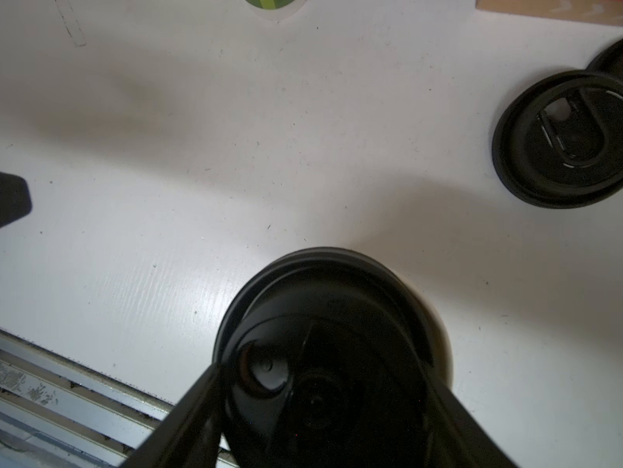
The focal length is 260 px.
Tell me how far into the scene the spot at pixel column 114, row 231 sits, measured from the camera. 9 in
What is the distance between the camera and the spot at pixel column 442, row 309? 8 in
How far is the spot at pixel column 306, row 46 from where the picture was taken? 9 in
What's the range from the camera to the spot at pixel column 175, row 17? 9 in
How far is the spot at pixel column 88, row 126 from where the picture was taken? 10 in
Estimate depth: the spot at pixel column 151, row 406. 9 in
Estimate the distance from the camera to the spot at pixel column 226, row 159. 9 in
